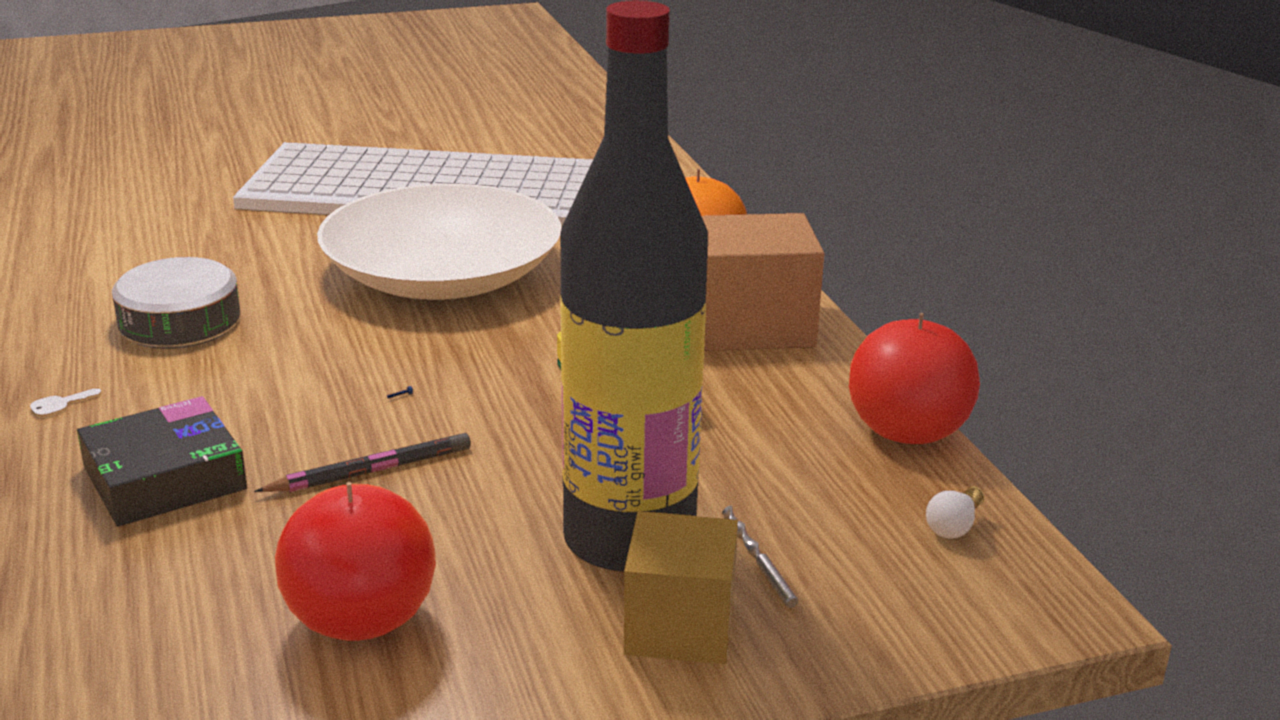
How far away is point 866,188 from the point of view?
326.2cm

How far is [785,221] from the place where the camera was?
105.6 cm

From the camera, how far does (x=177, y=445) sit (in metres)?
0.864

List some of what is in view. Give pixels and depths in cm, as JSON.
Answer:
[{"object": "cube", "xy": [680, 587], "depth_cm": 72.4}, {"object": "bottle", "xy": [631, 309], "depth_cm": 73.4}]

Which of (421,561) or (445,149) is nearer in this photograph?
(421,561)

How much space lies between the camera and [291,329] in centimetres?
105.7

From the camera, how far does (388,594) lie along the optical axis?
72.1 cm

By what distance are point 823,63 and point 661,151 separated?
3458mm

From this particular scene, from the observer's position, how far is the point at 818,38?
428.1 centimetres

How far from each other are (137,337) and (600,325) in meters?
0.432

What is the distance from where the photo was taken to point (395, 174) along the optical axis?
127.7 centimetres

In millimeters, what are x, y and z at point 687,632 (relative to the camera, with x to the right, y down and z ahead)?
(24, 136, 737)

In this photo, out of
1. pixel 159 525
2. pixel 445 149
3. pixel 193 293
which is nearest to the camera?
pixel 159 525

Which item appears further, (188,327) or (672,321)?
(188,327)

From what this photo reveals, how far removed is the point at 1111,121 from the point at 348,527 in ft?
10.863

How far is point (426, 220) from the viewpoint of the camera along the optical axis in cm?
119.3

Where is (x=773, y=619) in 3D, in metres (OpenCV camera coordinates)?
(0.070, 0.136, 0.776)

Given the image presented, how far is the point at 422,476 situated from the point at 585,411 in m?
0.163
